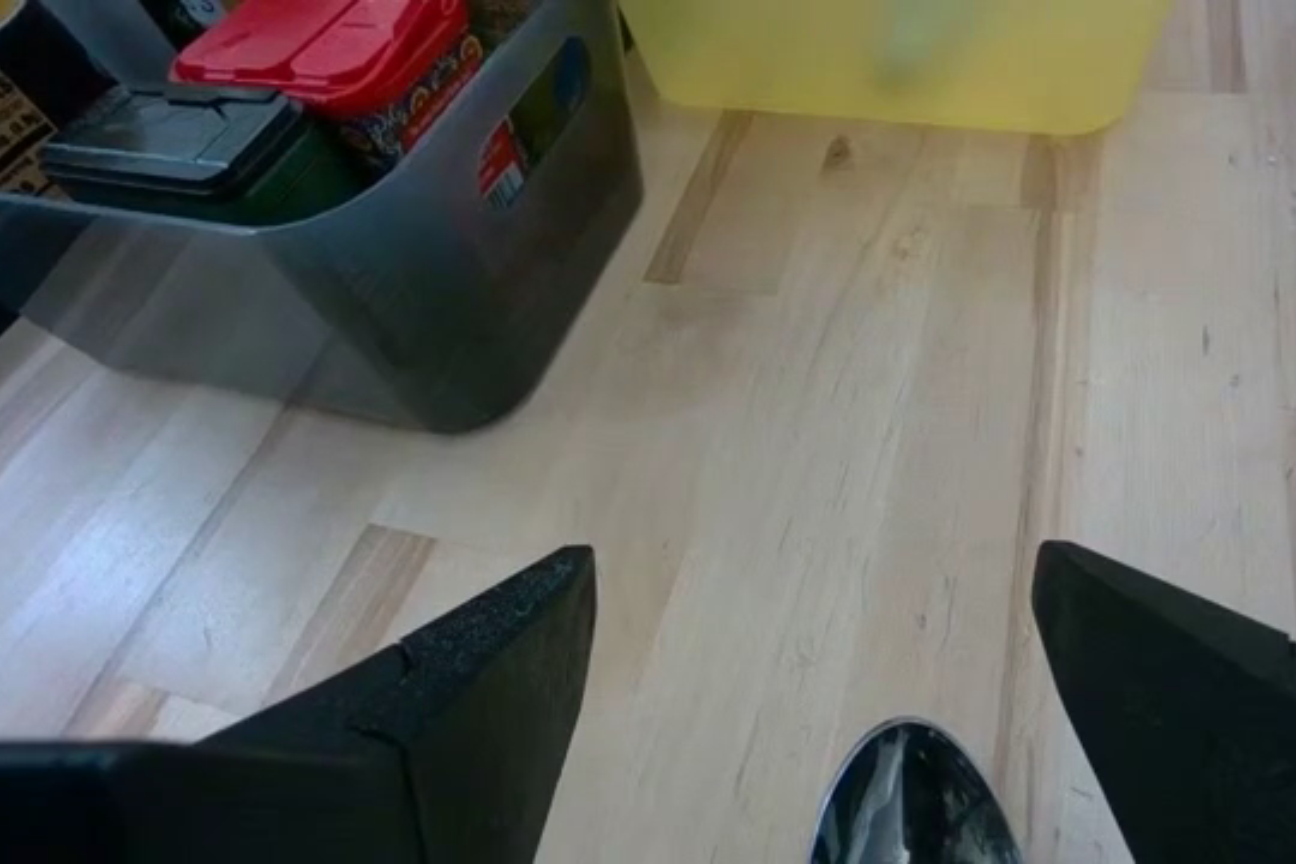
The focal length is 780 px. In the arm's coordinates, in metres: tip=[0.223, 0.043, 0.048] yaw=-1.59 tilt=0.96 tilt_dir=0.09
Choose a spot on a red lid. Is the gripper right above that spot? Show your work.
Red lid: at (342, 51)
Where the gripper would land: (841, 705)
Gap right in the image ≈ -0.099 m
Gap up in the image ≈ 0.124 m
Image right, in the arm's axes = (cos(yaw), sin(yaw)) = (cos(-1.59), sin(-1.59)) = (-0.019, -1.000)
Image up, in the arm's axes = (-sin(yaw), cos(yaw)) = (1.000, -0.019)
Move = gap right × image right + gap up × image up = -0.099 × (-0.019, -1.000) + 0.124 × (1.000, -0.019) = (0.126, 0.097) m
Goal = tip + move = (0.223, 0.043) + (0.126, 0.097) = (0.349, 0.140) m
Length of the move = √(0.126² + 0.097²) = 0.159 m
Lined up (within 0.02 m)? 0.159 ≥ 0.02, so no
